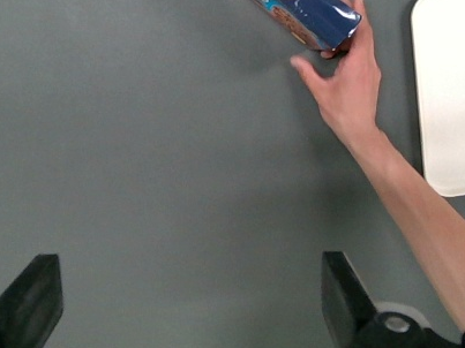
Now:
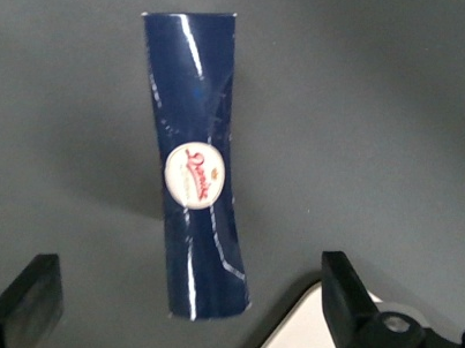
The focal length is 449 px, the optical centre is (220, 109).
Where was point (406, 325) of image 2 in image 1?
on the gripper
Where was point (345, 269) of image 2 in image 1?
on the gripper
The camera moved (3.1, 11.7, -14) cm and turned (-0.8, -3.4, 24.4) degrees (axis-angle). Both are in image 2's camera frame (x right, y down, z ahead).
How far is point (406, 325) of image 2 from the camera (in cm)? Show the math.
Same point in image 1: it moves with the camera, so can't triangulate
Depth by eye ≈ 10.1 cm
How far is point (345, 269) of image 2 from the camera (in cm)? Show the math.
Same point in image 1: it moves with the camera, so can't triangulate
Depth by eye ≈ 13.0 cm
